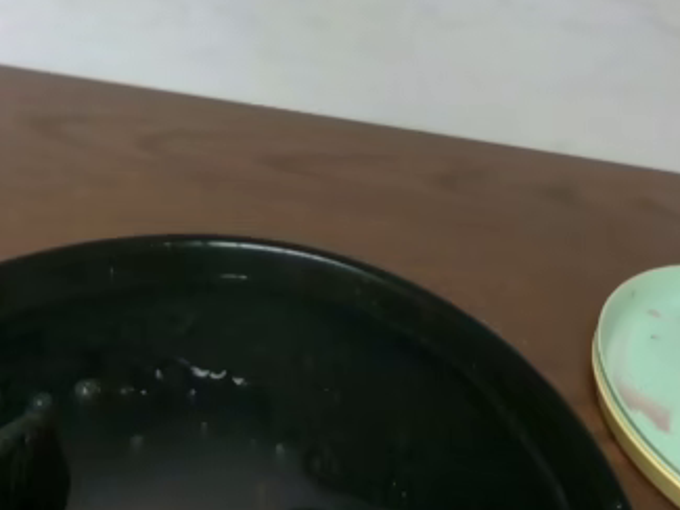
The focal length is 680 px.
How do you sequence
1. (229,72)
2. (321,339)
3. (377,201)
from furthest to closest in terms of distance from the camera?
(229,72), (377,201), (321,339)

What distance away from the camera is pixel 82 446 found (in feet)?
0.965

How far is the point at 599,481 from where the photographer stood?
11.03 inches

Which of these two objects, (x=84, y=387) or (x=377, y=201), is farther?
(x=377, y=201)

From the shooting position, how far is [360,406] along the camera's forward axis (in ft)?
1.064

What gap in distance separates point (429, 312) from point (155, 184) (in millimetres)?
231

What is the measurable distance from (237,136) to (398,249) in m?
0.196

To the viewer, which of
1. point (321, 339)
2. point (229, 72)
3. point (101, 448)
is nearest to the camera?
point (101, 448)

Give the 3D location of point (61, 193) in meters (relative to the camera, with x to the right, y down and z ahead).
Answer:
(-0.188, -0.043, 0.469)

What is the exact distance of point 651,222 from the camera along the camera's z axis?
0.504m

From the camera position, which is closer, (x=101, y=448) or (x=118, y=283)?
(x=101, y=448)

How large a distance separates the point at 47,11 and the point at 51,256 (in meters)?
0.342

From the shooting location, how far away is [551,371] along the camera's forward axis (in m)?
0.360

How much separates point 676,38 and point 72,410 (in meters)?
0.512

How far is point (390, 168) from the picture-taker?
0.541 metres

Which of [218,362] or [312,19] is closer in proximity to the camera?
[218,362]

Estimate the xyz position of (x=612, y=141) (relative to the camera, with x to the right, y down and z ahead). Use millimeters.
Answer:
(242, -101, 583)

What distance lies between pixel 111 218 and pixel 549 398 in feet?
0.957

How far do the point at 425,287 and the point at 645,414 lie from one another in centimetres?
14.2

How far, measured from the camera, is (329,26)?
1.875 feet

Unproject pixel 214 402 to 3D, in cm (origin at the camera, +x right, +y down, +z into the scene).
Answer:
(-5.7, 6.7, 31.9)

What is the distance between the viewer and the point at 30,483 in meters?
0.092

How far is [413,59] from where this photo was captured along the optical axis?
0.574 meters
